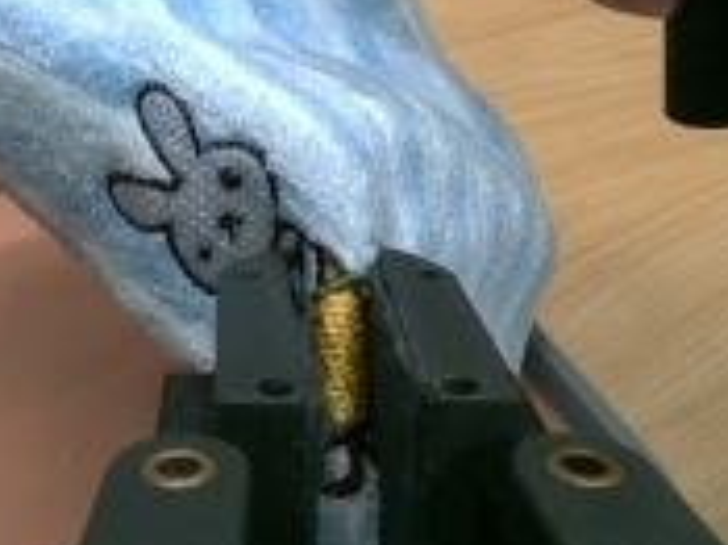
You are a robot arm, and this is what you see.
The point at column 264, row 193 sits 12.0 cm from the camera.
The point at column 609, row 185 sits 42.2 cm from the camera.
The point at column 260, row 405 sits 7.8 cm from the camera.
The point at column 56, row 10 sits 12.3 cm from the camera.
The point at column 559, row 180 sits 41.6 cm from the camera.
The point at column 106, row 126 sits 12.1 cm from the camera.
